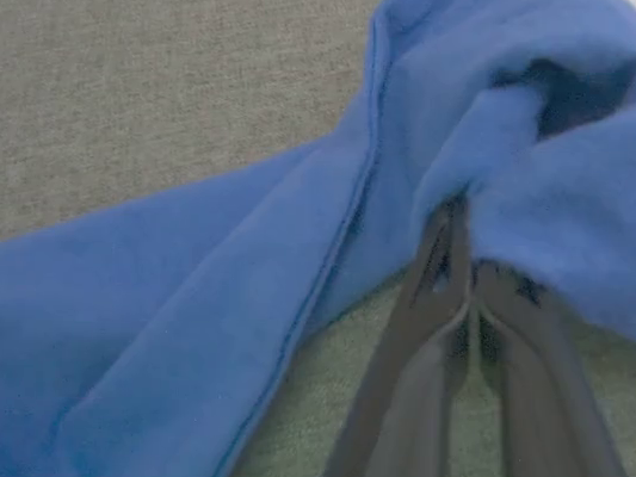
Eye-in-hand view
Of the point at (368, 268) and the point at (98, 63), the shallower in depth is the point at (368, 268).
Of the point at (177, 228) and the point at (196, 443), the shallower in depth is the point at (196, 443).
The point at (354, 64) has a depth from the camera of 16 cm.
